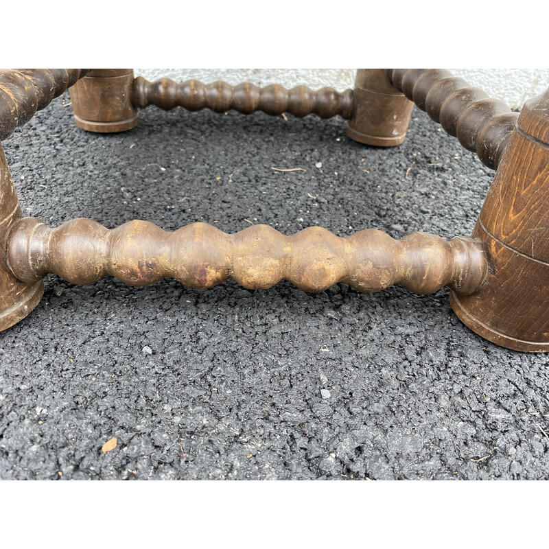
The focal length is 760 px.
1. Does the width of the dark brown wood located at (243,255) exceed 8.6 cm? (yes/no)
No.
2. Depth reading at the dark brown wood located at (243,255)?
52.4 cm.
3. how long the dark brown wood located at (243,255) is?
33.0 cm.
